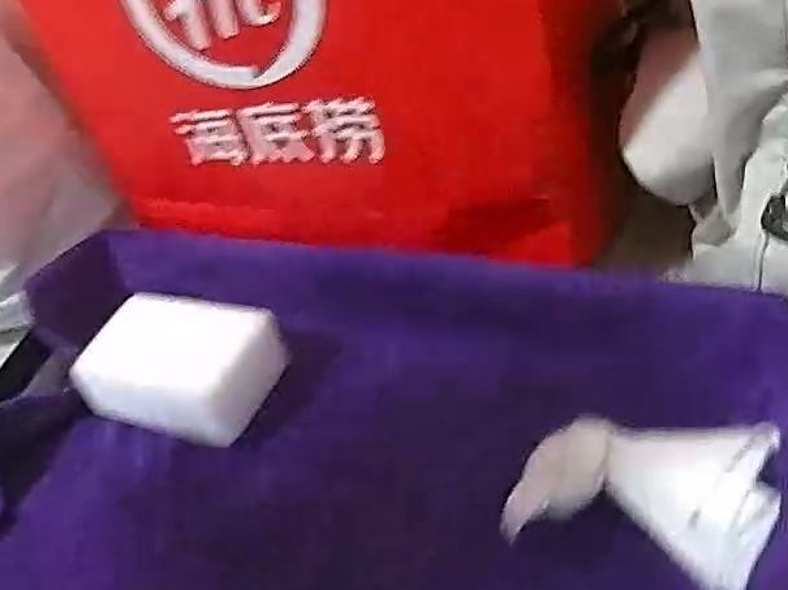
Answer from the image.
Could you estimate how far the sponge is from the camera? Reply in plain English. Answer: The sponge appears at a camera distance of 305 mm.
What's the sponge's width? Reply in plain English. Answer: The width of the sponge is 56 mm.
